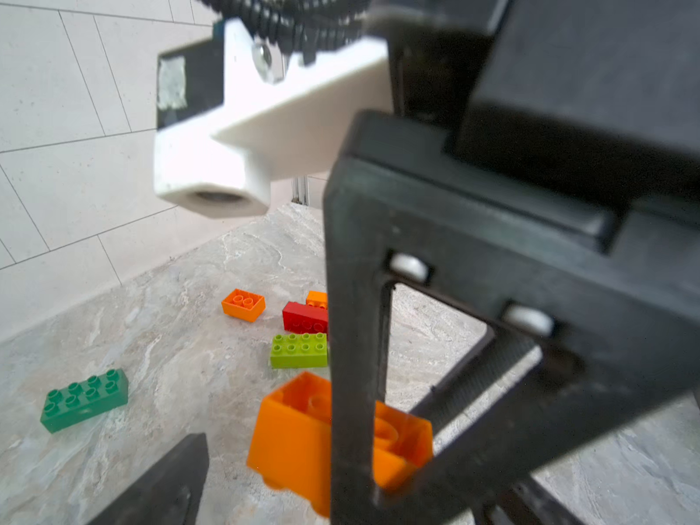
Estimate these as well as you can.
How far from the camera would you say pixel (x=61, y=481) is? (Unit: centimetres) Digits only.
22.1
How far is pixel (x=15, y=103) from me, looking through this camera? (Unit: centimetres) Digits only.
33.7
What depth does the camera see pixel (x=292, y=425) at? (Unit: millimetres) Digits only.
87
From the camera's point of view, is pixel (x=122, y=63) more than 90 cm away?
no
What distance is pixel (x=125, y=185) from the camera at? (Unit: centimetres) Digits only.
45.1
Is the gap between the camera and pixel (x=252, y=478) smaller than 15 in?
yes
